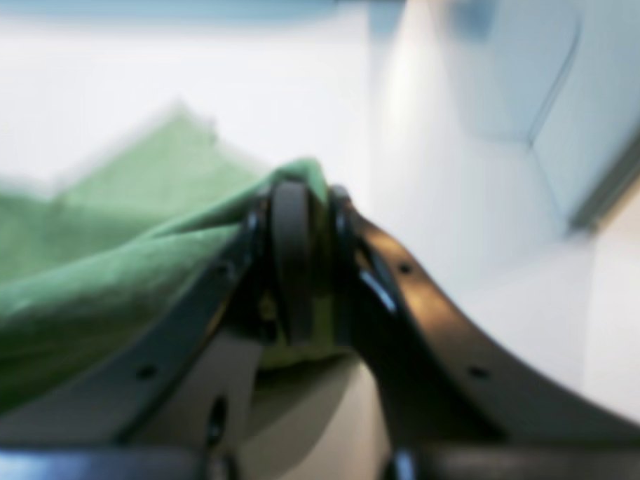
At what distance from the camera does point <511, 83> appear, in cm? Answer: 41.3 cm from the camera.
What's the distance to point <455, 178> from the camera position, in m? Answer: That's 0.354 m.
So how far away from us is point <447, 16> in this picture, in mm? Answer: The depth is 559 mm.
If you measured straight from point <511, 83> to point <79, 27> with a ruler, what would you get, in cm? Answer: About 56.7 cm apart.
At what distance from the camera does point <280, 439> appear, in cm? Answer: Around 20.9 cm.
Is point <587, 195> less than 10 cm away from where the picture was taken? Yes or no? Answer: no
